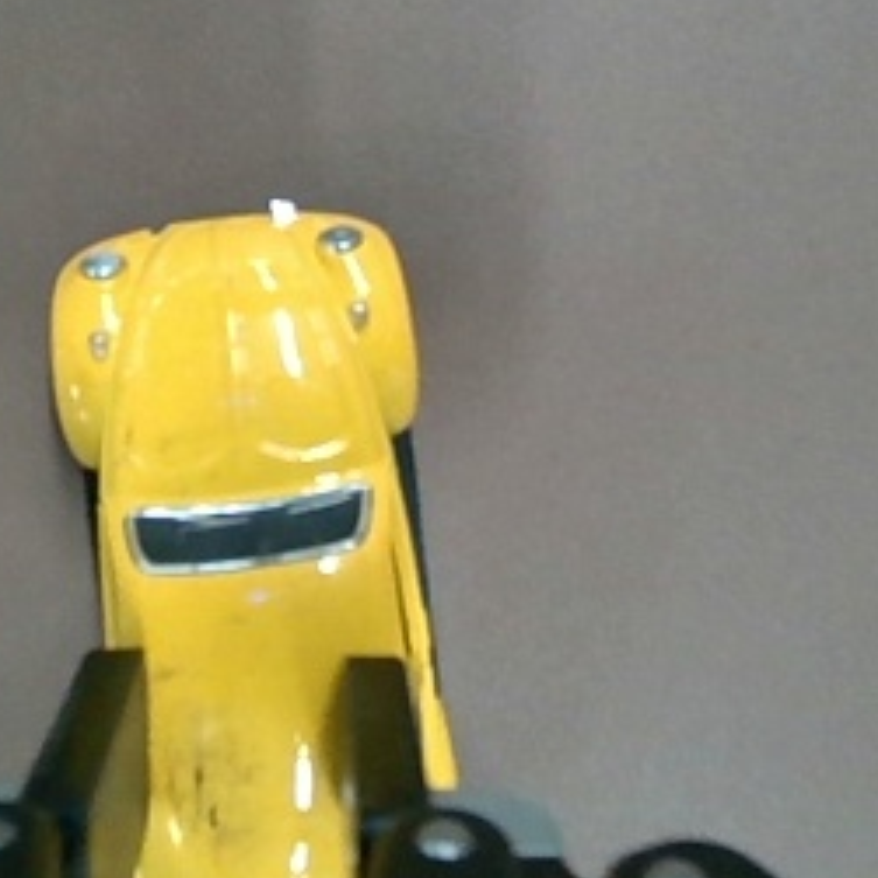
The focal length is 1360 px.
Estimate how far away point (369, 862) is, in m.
0.116
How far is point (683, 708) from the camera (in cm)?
18.7
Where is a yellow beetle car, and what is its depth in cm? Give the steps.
Position in the image: (236, 351)
Opposite edges: (107, 625), (422, 576)
Apparent span = √((422 − 107)² + (625 − 576)²) = 319 px
Physical span ≈ 3.6 cm
Depth = focal length × physical span / apparent span = 1360 × 3.6 / 319 = 15.3 cm
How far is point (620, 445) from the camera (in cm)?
18.6
